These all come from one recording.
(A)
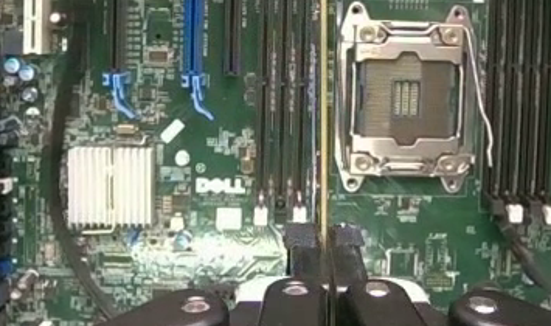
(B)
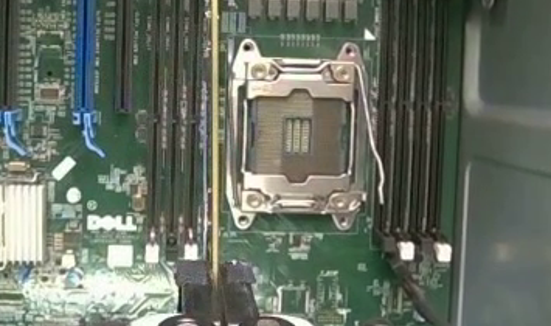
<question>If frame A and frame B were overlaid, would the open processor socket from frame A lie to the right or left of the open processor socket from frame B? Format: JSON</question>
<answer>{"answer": "right"}</answer>
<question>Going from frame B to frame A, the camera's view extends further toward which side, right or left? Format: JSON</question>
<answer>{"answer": "left"}</answer>
